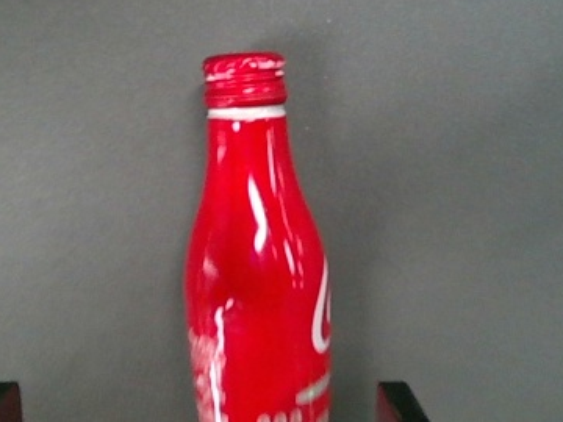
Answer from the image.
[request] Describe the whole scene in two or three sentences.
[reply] A glossy red bottle with a red cap and white lettering sits against a plain dark grey background, its lower end cut off by the bottom of the photo. Bright reflections run along its surface. Small dark parts that look like gripper fingertips show at the lower left and lower right.
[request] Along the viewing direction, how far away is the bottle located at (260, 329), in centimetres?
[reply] Roughly 19.5 centimetres
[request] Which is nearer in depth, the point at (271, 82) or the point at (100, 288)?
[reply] The point at (271, 82)
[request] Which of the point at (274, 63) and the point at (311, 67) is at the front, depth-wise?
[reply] The point at (274, 63)
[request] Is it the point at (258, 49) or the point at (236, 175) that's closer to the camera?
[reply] The point at (236, 175)
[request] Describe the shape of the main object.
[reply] It has a narrow neck that curves outward into a wider, rounded body.
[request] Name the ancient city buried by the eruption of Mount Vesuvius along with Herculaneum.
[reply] Pompeii
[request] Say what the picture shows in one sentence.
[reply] A shiny red bottle with white markings lies on a plain grey surface, with the tips of a gripper just visible at the lower edges.
